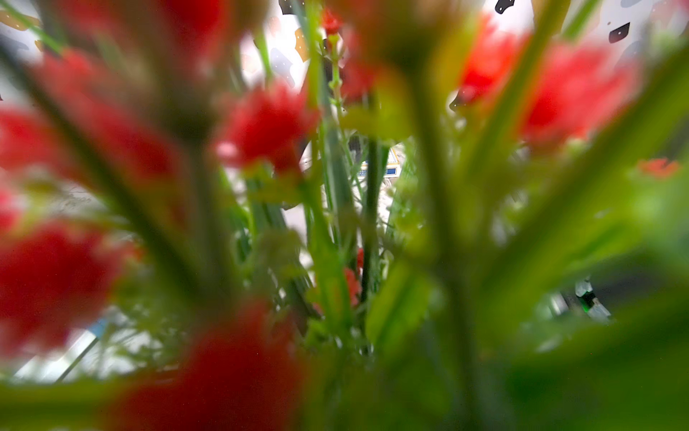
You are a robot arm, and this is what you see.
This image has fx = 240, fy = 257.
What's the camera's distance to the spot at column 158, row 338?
3.4 in.
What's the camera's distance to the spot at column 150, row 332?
3.7 in.
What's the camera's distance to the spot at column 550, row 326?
3.4 in.
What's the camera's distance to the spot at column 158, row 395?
2.8 in.
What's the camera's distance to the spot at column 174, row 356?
3.1 in.
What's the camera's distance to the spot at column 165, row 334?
3.4 in.
